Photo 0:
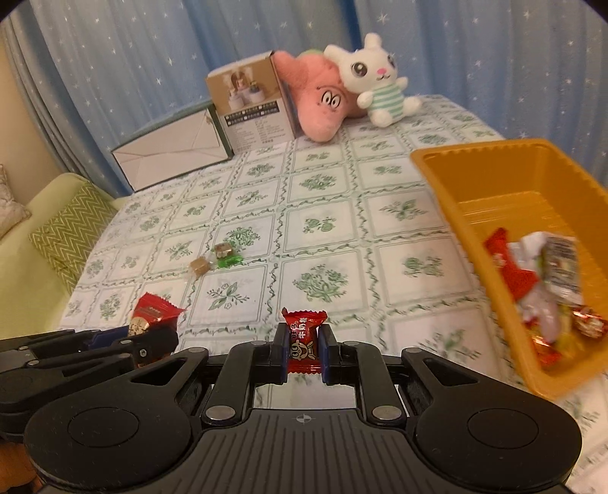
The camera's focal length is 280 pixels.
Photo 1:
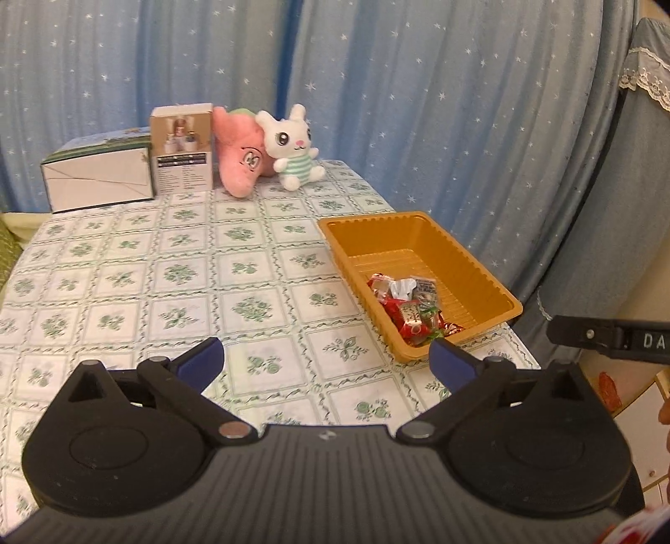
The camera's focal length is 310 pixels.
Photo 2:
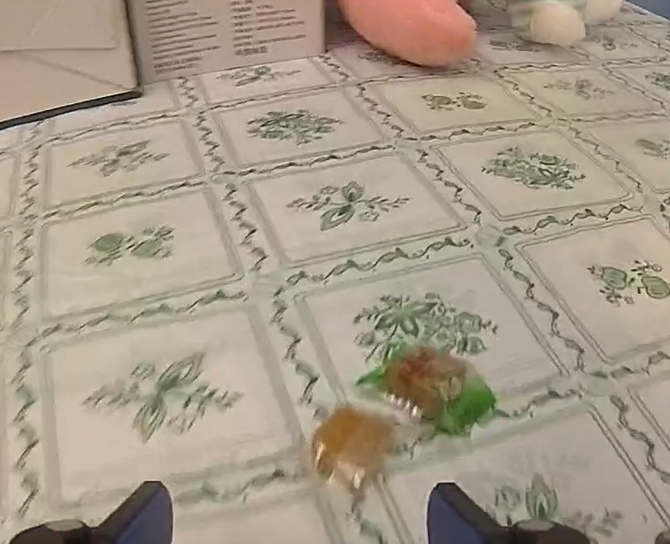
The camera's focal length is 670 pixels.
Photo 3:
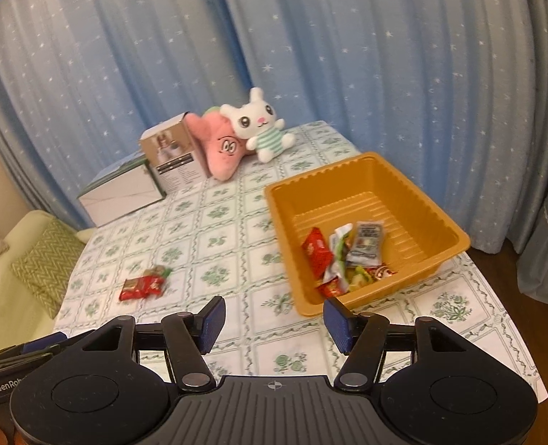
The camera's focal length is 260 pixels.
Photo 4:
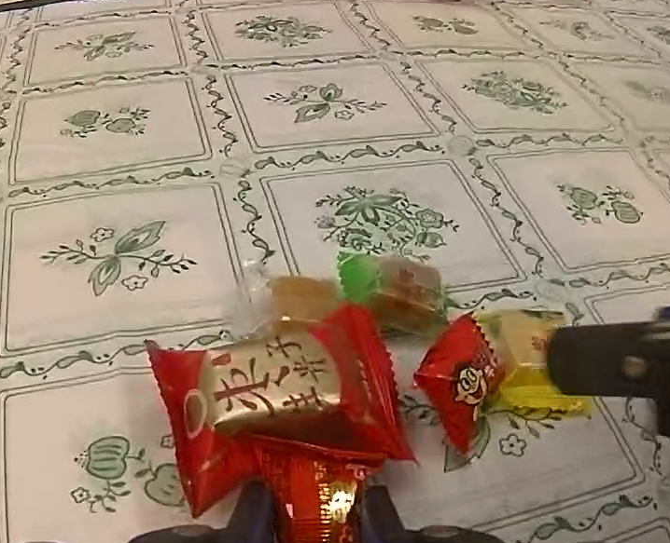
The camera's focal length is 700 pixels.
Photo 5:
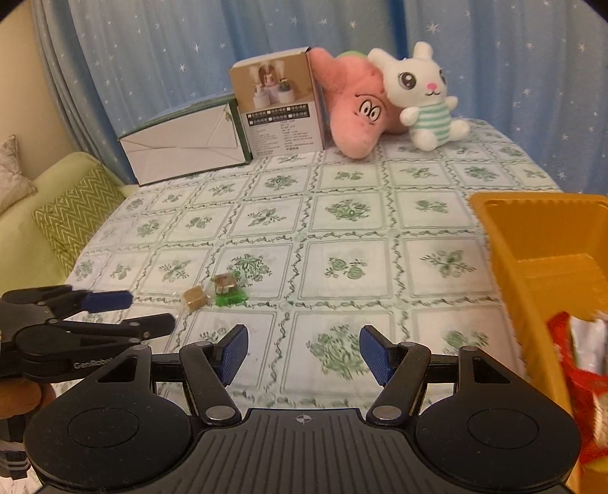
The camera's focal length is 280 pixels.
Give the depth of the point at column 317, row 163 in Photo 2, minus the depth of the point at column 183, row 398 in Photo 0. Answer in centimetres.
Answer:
28 centimeters
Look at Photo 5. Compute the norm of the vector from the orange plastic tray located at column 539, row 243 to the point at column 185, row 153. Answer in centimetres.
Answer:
around 57 centimeters
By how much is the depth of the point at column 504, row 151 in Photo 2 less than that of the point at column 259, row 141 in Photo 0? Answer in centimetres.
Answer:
19 centimeters
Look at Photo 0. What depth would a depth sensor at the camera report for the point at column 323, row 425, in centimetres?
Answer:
around 5 centimeters
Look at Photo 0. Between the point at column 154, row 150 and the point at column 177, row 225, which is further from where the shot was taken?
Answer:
the point at column 154, row 150
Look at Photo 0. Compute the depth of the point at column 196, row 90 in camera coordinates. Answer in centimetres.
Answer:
around 76 centimeters
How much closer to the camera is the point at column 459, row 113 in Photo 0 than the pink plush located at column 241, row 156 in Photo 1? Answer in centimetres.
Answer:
17 centimeters
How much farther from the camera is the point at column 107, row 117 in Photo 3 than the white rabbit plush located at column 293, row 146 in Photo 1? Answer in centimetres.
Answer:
25 centimeters
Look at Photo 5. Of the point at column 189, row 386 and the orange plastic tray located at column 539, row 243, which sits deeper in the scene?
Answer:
the orange plastic tray located at column 539, row 243
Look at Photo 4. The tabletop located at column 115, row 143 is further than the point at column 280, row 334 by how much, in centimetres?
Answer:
around 10 centimeters
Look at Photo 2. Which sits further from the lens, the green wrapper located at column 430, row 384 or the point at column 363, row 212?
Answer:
the point at column 363, row 212
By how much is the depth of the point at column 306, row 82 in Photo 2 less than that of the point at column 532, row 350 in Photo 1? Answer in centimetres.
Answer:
71 centimeters
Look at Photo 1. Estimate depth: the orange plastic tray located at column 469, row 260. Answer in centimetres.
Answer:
around 46 centimeters
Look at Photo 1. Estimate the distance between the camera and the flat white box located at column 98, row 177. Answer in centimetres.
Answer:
around 52 centimeters
